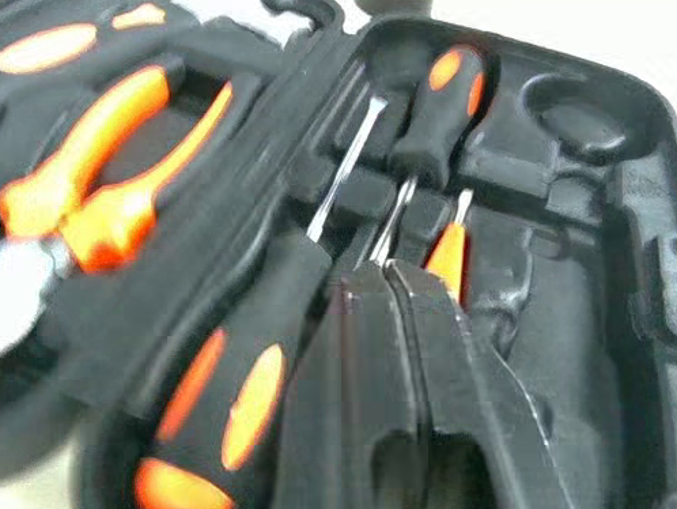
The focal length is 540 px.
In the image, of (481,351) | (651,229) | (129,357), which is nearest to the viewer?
(481,351)

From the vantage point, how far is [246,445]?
0.353 ft

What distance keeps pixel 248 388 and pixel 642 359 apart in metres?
0.104

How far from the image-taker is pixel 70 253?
0.464ft

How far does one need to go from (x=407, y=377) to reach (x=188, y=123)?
5.69 inches

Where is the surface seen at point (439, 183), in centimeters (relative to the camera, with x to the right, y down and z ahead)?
(3.3, -2.4, 17.8)

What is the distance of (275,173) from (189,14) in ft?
0.305

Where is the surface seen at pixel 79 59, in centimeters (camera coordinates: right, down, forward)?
(-8.9, -6.7, 18.3)

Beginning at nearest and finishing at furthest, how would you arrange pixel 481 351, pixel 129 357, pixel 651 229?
pixel 481 351 < pixel 129 357 < pixel 651 229

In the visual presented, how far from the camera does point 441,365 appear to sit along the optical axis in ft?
0.215

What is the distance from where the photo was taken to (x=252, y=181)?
0.513 ft

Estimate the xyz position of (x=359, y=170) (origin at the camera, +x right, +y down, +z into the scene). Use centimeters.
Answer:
(0.7, -2.8, 17.8)

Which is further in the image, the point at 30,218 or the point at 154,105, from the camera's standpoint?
the point at 154,105

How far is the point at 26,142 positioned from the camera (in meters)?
0.159

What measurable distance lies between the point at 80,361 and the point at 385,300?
0.073 meters

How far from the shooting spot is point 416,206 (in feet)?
0.561

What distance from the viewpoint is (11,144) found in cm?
15.7

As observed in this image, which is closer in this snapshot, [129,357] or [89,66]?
[129,357]

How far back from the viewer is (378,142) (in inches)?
7.36

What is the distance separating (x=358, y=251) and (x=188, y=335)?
53mm

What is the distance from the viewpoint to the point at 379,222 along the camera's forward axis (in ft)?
0.539

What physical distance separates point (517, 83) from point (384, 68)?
54mm
